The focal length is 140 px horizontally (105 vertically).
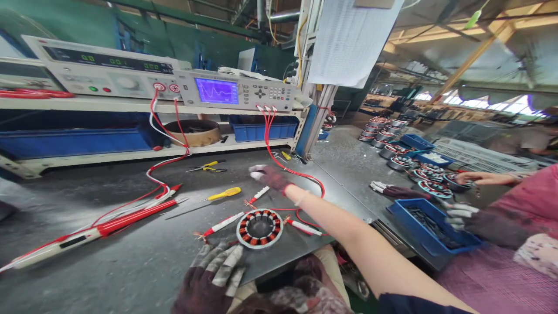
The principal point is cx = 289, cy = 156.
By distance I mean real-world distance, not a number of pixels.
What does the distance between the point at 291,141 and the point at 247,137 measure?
0.798 feet

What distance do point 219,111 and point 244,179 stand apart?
37.3cm

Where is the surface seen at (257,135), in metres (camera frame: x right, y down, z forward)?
(-0.167, -0.143, 0.706)

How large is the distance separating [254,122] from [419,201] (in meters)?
0.90

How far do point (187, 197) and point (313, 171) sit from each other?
0.52m

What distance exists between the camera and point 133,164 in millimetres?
583

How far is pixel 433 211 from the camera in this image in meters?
0.50

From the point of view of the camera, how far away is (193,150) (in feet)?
1.98

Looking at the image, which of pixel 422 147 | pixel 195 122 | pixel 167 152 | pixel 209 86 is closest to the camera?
pixel 209 86

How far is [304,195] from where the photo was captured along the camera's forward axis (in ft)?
1.17

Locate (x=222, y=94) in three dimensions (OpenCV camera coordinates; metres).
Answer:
(-0.238, -0.289, 0.482)

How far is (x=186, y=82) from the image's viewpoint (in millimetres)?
424

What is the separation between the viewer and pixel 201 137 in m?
0.60

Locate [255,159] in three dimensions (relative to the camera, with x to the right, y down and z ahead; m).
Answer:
(-0.181, 0.024, 0.712)

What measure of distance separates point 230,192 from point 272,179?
0.21 m

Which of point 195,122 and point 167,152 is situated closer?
point 167,152

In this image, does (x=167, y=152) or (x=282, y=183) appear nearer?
(x=282, y=183)

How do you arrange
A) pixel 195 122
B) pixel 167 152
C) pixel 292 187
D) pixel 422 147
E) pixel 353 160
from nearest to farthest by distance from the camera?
pixel 292 187 → pixel 167 152 → pixel 195 122 → pixel 353 160 → pixel 422 147

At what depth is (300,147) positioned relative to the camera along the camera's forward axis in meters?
0.79

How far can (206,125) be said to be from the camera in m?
0.70

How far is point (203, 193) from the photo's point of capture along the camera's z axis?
1.641 ft

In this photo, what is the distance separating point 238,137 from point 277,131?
0.21 meters

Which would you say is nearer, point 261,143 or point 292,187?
point 292,187
